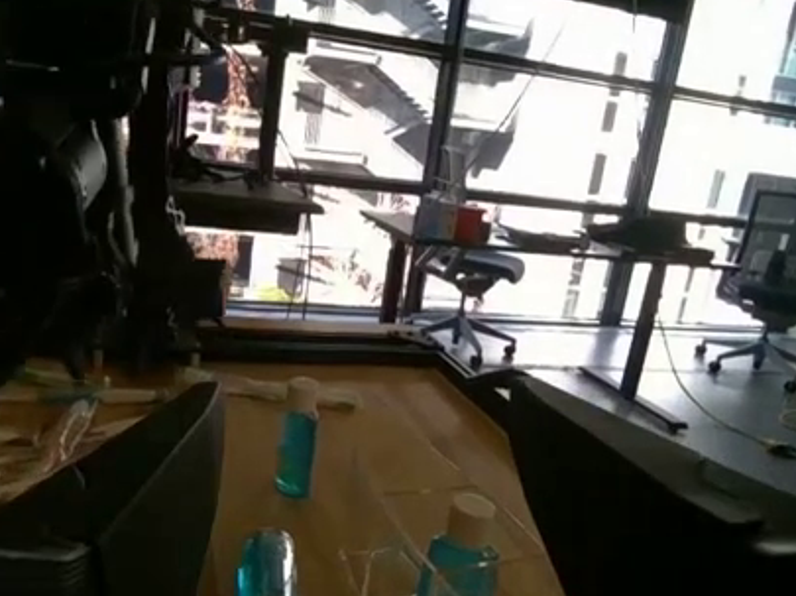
Horizontally in the image, the small blue bottle at (293, 478) is, relative to the white cap at (472, 512), to the left.
The vertical direction in the image that takes the gripper toward the white cap at (472, 512) is down.
The vertical direction in the image that takes the gripper toward the small blue bottle at (293, 478) is down.
